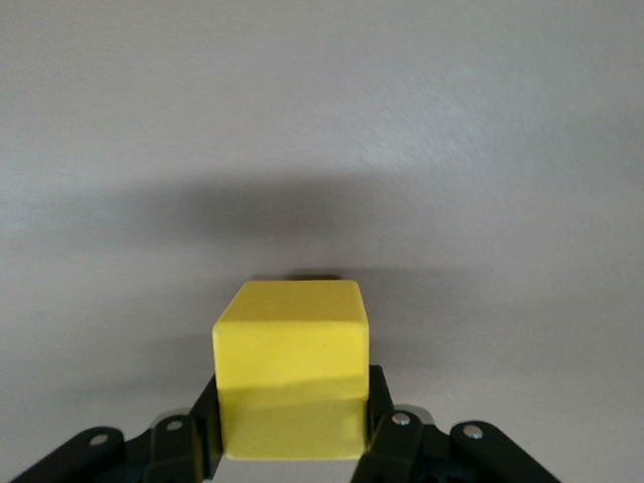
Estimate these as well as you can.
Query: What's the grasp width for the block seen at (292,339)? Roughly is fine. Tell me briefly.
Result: Something like 0.05m.
